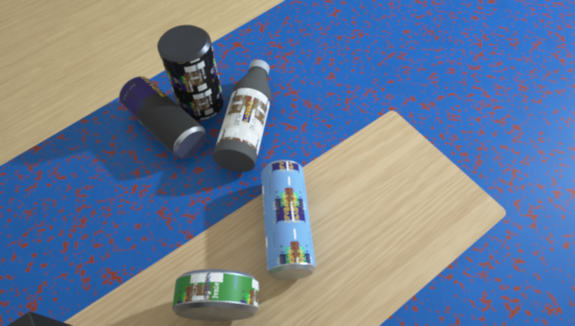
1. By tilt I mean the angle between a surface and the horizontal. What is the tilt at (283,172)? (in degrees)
2 degrees.
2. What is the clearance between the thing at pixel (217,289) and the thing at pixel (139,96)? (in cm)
16.8 centimeters.
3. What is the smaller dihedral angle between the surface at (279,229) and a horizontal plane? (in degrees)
22 degrees.
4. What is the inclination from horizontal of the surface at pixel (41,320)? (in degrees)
90 degrees.
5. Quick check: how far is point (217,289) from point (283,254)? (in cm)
8.2 centimeters.
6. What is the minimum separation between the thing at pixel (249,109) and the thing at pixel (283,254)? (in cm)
1.5 centimeters.
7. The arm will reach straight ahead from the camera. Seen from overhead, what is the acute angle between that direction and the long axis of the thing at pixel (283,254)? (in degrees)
5 degrees.
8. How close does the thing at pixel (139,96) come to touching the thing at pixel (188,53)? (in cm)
0.4 centimeters.
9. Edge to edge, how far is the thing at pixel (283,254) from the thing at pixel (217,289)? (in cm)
1.7 centimeters.
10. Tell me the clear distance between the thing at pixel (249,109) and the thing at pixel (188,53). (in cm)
1.7 centimeters.
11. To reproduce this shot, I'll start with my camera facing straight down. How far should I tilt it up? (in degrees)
31 degrees.
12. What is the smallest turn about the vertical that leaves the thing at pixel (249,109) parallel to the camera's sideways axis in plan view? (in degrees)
81 degrees.
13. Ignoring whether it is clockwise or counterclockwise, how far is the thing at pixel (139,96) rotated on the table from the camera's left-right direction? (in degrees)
44 degrees.
